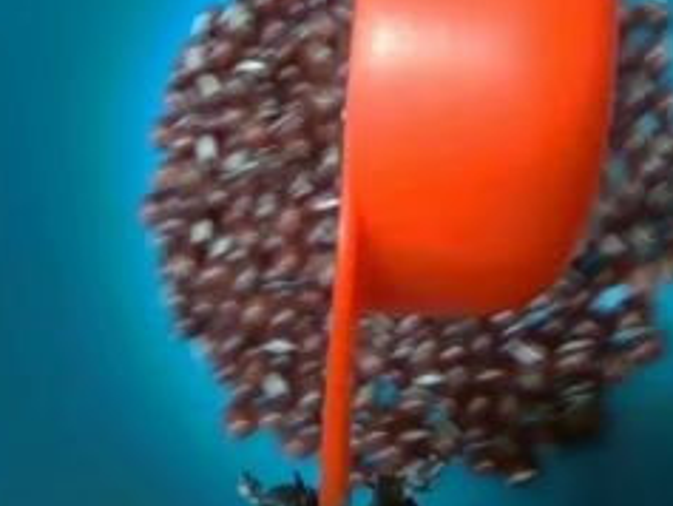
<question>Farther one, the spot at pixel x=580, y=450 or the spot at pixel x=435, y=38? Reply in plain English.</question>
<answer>The more distant is the spot at pixel x=580, y=450.</answer>
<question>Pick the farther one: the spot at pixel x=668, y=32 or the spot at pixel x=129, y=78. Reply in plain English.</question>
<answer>That would be the spot at pixel x=129, y=78.</answer>
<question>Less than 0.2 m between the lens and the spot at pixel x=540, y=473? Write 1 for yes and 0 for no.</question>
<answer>1</answer>
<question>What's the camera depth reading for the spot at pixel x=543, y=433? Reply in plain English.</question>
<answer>The camera is 0.171 m from the spot at pixel x=543, y=433.</answer>
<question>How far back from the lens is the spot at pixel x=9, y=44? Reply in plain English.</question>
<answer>It's roughly 0.176 m from the lens.</answer>
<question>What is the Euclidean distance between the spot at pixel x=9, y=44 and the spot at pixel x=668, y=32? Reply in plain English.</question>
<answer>I'd say 0.124 m.</answer>
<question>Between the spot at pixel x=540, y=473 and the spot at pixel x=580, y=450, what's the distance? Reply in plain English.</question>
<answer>That's roughly 0.008 m.</answer>
